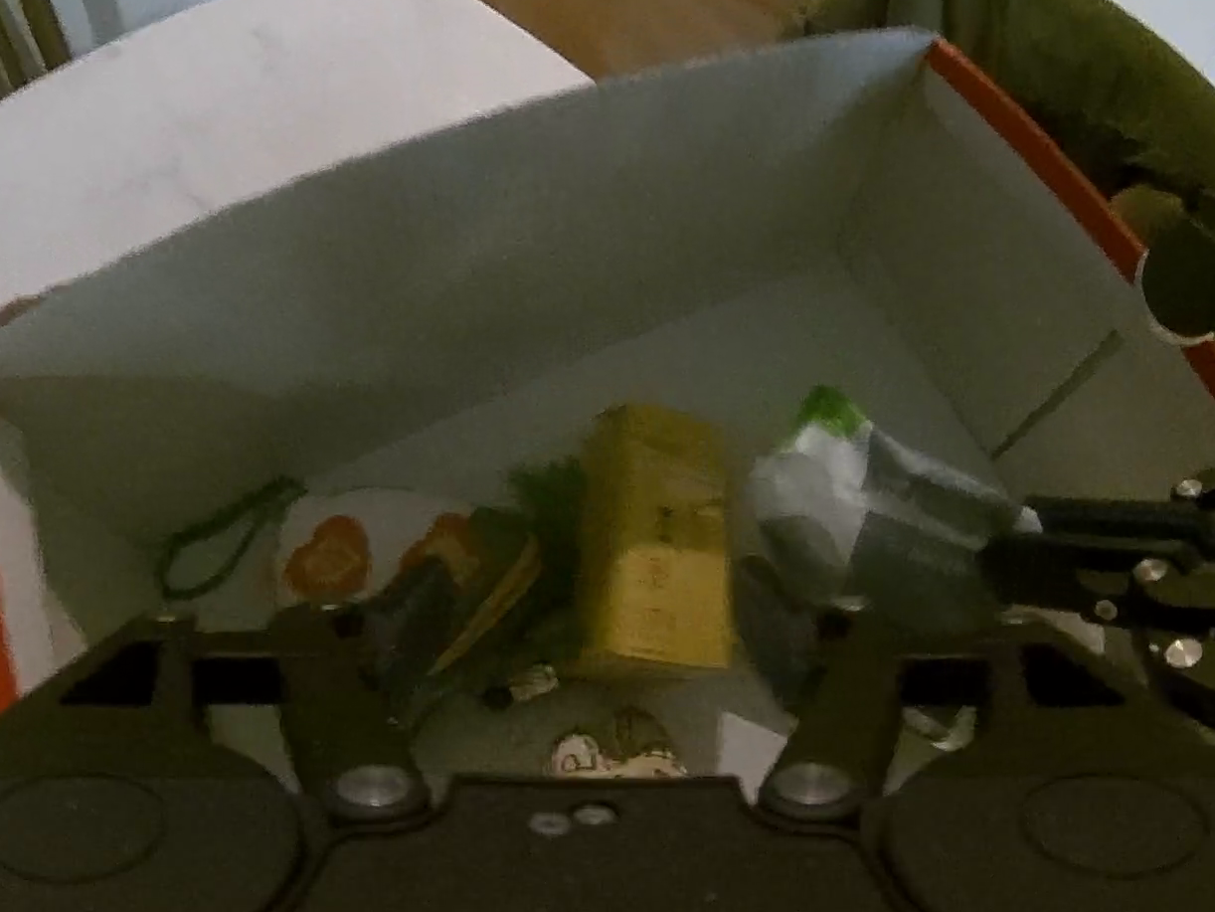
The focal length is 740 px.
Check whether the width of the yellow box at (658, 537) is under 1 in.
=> no
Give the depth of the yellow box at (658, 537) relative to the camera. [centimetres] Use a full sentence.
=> From the viewpoint of this photo, the yellow box at (658, 537) is 18.2 cm away.
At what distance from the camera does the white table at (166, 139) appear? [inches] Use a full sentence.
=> Measured from the camera, the white table at (166, 139) is 11.4 in away.
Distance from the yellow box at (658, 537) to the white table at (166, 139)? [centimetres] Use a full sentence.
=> The distance from the white table at (166, 139) to the yellow box at (658, 537) is 28.8 cm.
